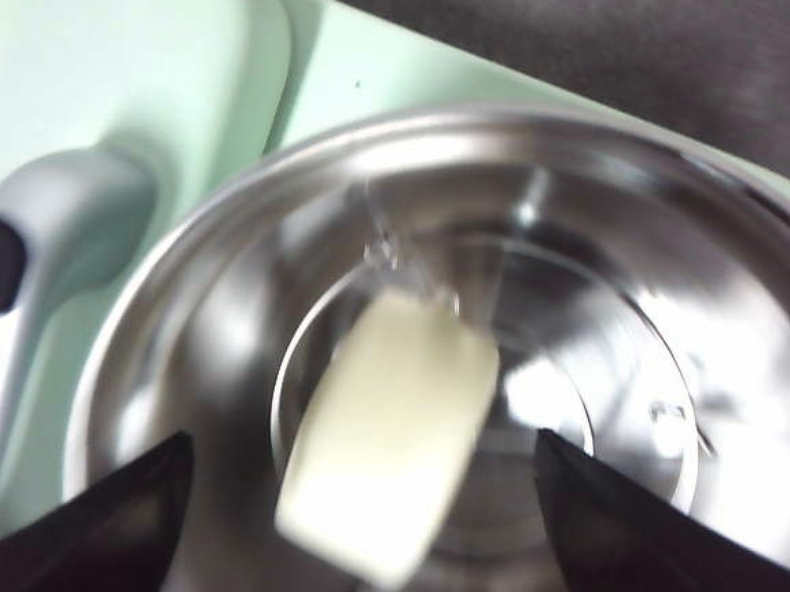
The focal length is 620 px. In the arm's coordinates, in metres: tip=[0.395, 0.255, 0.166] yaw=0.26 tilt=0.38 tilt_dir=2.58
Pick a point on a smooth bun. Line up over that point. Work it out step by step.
Smooth bun: pixel (392, 430)
Spot straight below the gripper: (366, 451)
Error right in the picture ≈ 0.005 m
Error up in the picture ≈ 0.005 m
Picture right, in the arm's axes = (cos(yaw), sin(yaw)) = (cos(0.26), sin(0.26)) = (0.966, 0.257)
Picture up, in the arm's axes = (-sin(yaw), cos(yaw)) = (-0.257, 0.966)
Move = error right × picture right + error up × picture up = 0.005 × (0.966, 0.257) + 0.005 × (-0.257, 0.966) = (0.004, 0.006) m
Target = tip + move = (0.395, 0.255) + (0.004, 0.006) = (0.399, 0.261) m
Distance to move = √(0.004² + 0.006²) = 0.007 m
Lined up to begin with (within 0.02 m)? 0.007 < 0.02, so yes
